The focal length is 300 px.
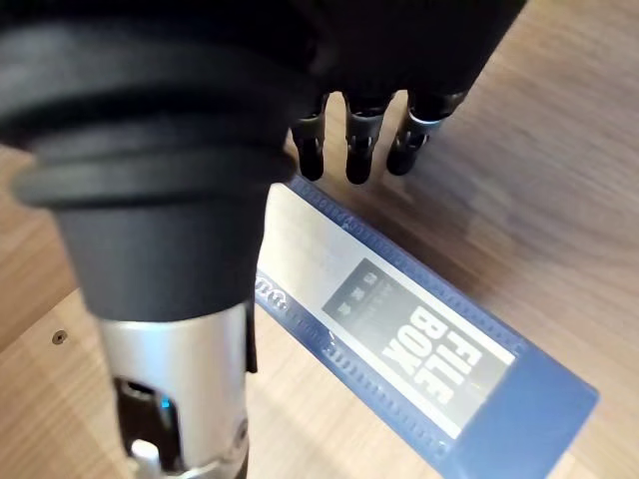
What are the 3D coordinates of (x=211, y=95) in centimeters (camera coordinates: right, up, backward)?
(-1.5, 2.3, -4.5)

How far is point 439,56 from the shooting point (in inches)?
2.73

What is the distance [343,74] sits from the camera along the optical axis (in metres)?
0.065

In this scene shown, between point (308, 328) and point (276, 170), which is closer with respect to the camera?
point (276, 170)

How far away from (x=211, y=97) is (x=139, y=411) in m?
0.061

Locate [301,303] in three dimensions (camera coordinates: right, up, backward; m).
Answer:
(-0.004, -0.021, -0.119)

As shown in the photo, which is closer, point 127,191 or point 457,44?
point 127,191

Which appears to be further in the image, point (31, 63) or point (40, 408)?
point (40, 408)

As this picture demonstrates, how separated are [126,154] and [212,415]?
0.054 m

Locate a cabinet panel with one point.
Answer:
(520,181)

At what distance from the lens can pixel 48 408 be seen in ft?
0.848

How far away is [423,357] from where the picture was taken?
0.354ft

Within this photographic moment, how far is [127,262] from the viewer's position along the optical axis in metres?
0.052

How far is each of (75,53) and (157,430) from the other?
0.221 ft

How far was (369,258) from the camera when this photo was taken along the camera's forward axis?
0.397ft

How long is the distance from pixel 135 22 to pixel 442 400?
124 mm

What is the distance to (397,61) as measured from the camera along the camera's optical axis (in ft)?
0.218

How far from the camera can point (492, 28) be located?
0.208 ft
